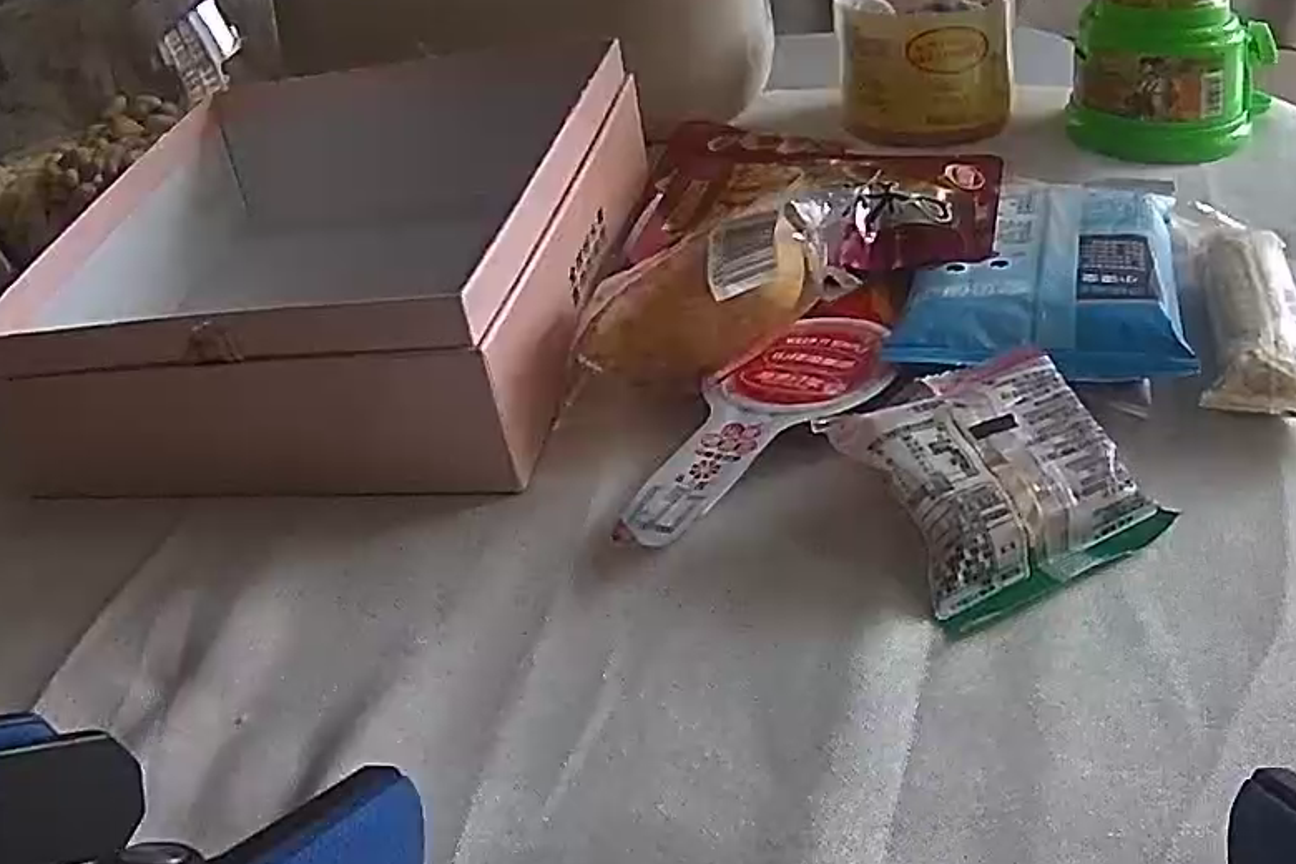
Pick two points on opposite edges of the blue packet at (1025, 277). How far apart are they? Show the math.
True span ≈ 8.2 cm
Edge pixels: (923, 269), (1176, 290)
Span in pixels = √((1176 - 923)² + (290 - 269)²) = 254 px
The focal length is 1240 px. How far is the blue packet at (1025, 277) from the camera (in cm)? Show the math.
Distance from the camera = focal length × true span / span in pixels = 1240 × 8.2 / 254 = 40.0 cm
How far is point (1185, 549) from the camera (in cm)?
31.7
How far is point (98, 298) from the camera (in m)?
0.41
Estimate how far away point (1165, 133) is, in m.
0.50
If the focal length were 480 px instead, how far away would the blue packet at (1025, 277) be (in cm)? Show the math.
Distance from the camera = focal length × true span / span in pixels = 480 × 8.2 / 254 = 15.5 cm
